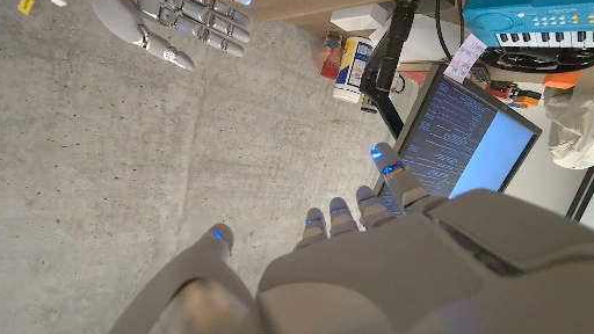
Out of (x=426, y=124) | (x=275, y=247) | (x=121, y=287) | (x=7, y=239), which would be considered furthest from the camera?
(x=275, y=247)

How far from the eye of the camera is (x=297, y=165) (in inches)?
48.71

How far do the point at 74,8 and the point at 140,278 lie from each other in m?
0.80

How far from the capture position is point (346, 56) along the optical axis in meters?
1.00

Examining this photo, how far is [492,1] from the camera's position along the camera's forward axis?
47.2 centimetres

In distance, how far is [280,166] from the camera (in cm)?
117.6

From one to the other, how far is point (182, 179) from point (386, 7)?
0.80 metres

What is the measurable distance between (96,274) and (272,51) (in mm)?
947

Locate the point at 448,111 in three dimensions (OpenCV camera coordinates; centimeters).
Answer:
(34.4, -11.6, 60.3)

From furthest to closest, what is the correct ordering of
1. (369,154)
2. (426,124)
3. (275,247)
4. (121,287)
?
(369,154) → (275,247) → (121,287) → (426,124)

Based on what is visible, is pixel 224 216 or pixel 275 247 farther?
pixel 275 247

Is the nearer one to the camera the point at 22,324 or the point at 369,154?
the point at 22,324

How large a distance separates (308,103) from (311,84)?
0.08m

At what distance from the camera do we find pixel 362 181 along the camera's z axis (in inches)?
63.17

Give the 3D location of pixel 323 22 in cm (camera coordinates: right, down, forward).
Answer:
(8.7, -45.2, 88.1)

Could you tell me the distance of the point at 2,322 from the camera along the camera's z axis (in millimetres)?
699

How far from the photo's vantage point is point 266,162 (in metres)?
1.12

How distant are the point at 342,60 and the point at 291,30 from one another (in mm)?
236

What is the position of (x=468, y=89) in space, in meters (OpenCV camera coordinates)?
(0.389, -0.162, 0.606)

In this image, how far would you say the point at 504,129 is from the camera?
2.492 ft

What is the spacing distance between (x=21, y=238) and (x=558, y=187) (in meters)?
2.46

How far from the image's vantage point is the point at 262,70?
1.00 meters

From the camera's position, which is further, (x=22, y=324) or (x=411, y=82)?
(x=411, y=82)
